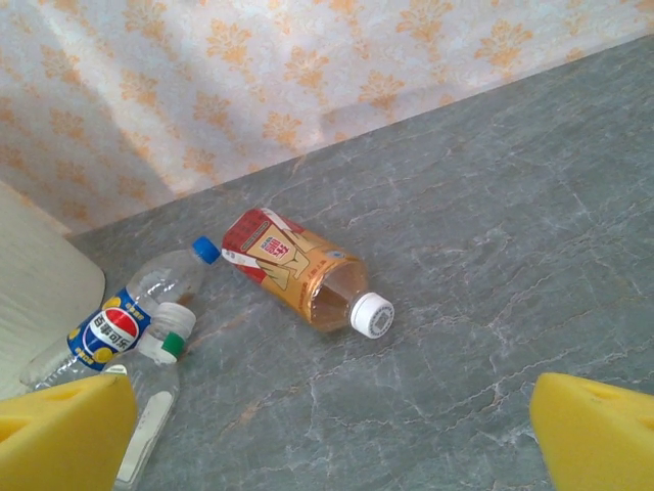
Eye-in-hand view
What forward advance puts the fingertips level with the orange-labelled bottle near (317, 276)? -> 19.1cm.
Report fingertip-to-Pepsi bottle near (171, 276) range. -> 36.0cm.
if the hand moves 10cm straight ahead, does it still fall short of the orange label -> Yes.
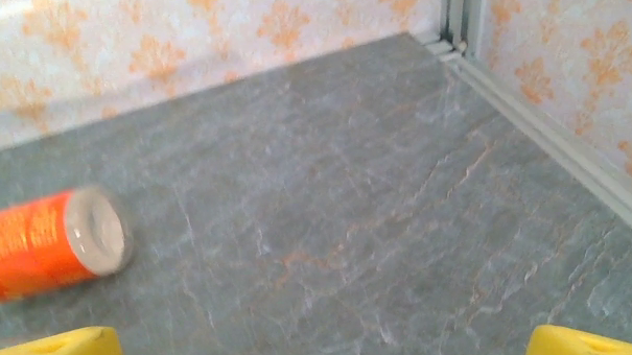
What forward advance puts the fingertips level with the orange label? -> 12.8cm.
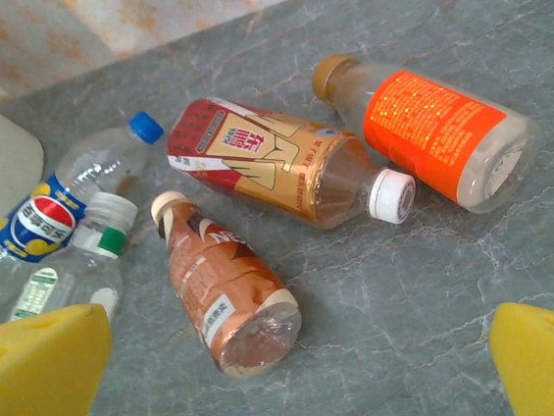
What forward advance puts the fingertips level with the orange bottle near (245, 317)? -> 7.9cm.
